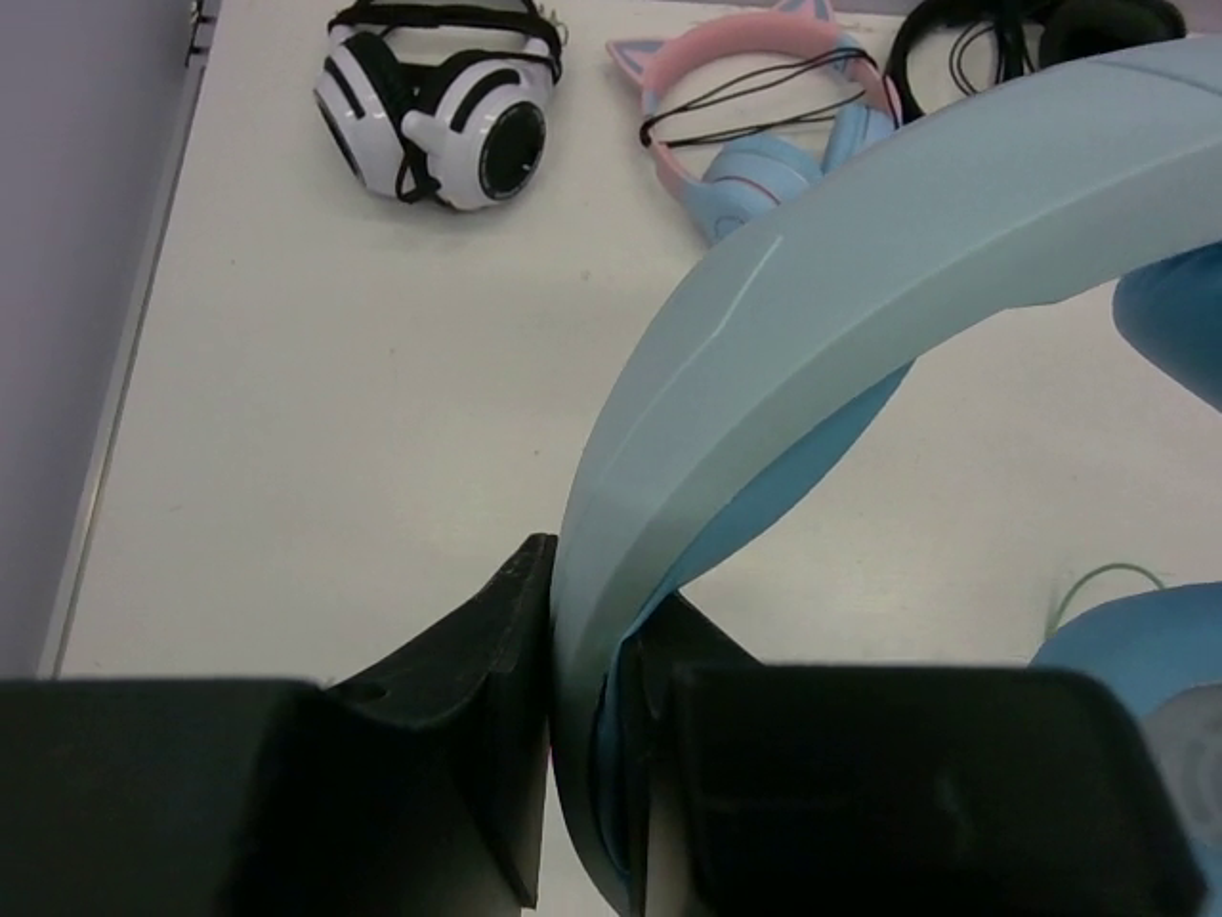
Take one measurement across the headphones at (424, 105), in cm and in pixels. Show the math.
True size ≈ 14.2 cm
Edge pixels: (317, 105), (545, 105)
Size in the image = 545 - 317 = 228 px
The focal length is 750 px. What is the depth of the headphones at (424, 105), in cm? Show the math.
Depth = focal length × true size / size in the image = 750 × 14.2 / 228 = 46.7 cm
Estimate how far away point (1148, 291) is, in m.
0.108
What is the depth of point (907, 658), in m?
0.463
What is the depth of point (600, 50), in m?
0.566
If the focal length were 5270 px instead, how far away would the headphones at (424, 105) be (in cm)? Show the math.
Depth = focal length × true size / size in the image = 5270 × 14.2 / 228 = 328.2 cm
